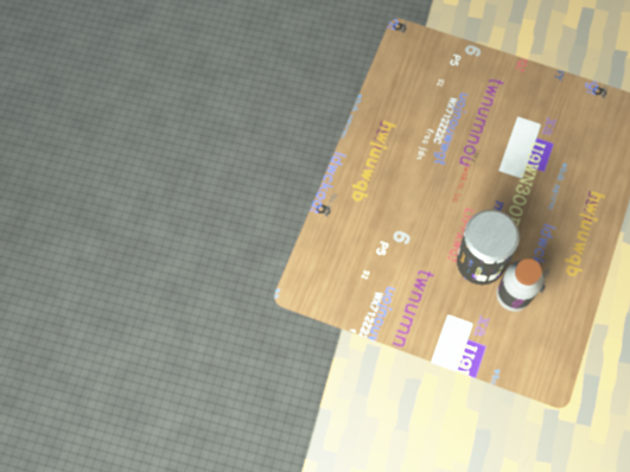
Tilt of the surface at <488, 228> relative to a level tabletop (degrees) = 0
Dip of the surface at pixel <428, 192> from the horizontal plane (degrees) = 0
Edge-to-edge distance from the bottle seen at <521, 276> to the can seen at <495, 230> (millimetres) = 5
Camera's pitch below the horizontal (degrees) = 72
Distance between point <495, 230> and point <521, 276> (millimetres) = 63
